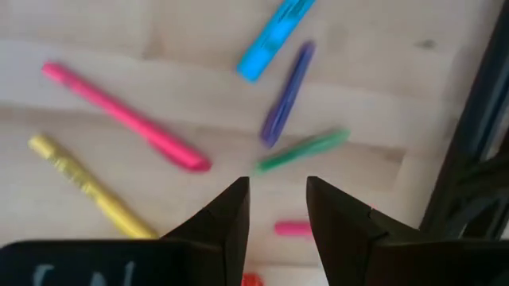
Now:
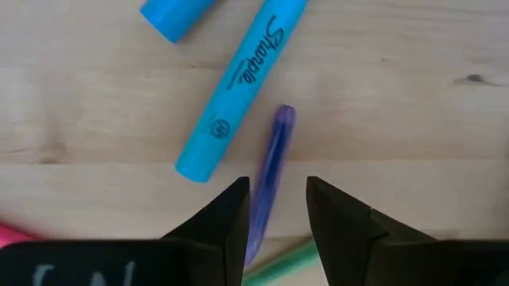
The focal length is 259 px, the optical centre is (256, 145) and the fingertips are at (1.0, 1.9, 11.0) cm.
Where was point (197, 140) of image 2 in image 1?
[254, 51]
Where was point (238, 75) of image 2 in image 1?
[287, 12]
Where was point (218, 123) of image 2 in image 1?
[269, 42]
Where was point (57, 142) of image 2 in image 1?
[156, 42]
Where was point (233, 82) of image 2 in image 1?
[283, 16]
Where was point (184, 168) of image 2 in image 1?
[244, 67]
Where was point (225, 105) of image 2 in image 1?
[275, 31]
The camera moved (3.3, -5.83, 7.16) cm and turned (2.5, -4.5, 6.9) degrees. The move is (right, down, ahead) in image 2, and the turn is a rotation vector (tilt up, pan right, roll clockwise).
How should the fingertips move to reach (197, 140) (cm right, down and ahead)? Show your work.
Same point in image 1: (254, 51)
Lens distortion: small
With the camera's turn undone = (254, 51) rotated by (-2.5, 4.5, -6.9) degrees = (264, 63)
Disparity in y = 63 - 140 = -77 px
Pixels from centre = 63 - 145 = -82 px
Depth = (focal length * move down - pixels from centre * move ahead) / disparity = (259 * (-5.83) - (-82) * 7.16) / (-77) = (-1509.97 - (-587.12)) / (-77) = -922.85 / (-77) = 12.0 cm
Right of the camera = (x - centre x) * depth / focal length = (197 - 256) * 12.0 / 259 = -2.7 cm
Down from the camera = (y - centre y) * depth / focal length = (140 - 145) * 12.0 / 259 = -0.2 cm
Offset = (right, down, depth) - fingertips = (-2.7, -0.2, 12.0) - (1.0, 1.9, 11.0) = (-3.7, -2.1, 1.0) cm
Would closing now pinch that exact spot? no
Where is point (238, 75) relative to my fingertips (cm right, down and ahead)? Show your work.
Same point in image 1: (287, 12)
Lens distortion: small
With the camera's turn undone = (287, 12) rotated by (-2.5, 4.5, -6.9) degrees = (291, 21)
Disparity in y = 21 - 75 = -54 px
Pixels from centre = 21 - 145 = -124 px
Depth = (focal length * move down - pixels from centre * move ahead) / disparity = (259 * (-5.83) - (-124) * 7.16) / (-54) = (-1509.97 - (-887.84)) / (-54) = -622.13 / (-54) = 11.5 cm
Right of the camera = (x - centre x) * depth / focal length = (238 - 256) * 11.5 / 259 = -0.8 cm
Down from the camera = (y - centre y) * depth / focal length = (75 - 145) * 11.5 / 259 = -3.1 cm
Offset = (right, down, depth) - fingertips = (-0.8, -3.1, 11.5) - (1.0, 1.9, 11.0) = (-1.8, -5.0, 0.5) cm
Would closing now pinch that exact spot? no
